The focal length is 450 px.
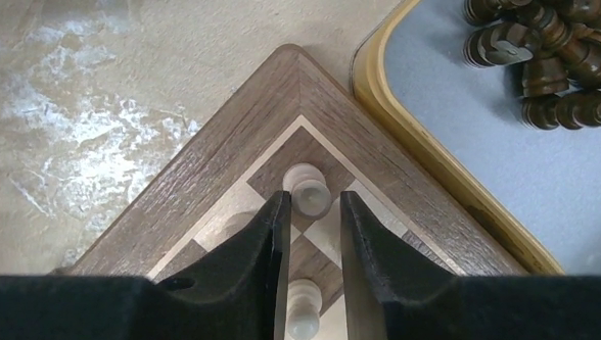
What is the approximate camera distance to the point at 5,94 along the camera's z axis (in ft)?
0.624

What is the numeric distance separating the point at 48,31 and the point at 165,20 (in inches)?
1.91

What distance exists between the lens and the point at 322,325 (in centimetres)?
18.3

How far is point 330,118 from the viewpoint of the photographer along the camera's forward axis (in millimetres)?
171

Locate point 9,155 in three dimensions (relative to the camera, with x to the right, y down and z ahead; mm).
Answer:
(-124, -6, 194)

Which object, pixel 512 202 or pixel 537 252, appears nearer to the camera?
pixel 537 252

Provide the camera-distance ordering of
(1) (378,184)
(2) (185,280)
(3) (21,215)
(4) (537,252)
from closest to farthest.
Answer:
(2) (185,280) → (4) (537,252) → (1) (378,184) → (3) (21,215)

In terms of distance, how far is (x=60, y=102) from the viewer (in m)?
0.192

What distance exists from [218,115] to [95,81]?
62 millimetres

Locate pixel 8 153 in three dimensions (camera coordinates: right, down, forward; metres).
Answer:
(-0.125, -0.007, 0.194)

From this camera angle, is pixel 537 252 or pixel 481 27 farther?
pixel 481 27

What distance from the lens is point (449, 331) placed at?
4.1cm

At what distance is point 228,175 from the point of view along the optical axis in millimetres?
173

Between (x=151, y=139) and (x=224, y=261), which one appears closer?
(x=224, y=261)

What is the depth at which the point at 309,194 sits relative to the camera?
16.4 centimetres

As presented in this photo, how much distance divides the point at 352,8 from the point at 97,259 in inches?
5.76

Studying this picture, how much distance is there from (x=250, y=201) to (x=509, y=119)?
12.1 cm

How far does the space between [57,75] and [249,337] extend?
0.166 meters

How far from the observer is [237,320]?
62 mm

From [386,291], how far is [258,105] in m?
0.115

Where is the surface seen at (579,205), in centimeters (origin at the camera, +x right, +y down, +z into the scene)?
(13.0, 1.7, 20.1)

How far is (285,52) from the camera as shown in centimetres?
16.8

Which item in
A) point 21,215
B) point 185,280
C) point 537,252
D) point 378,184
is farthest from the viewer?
point 21,215
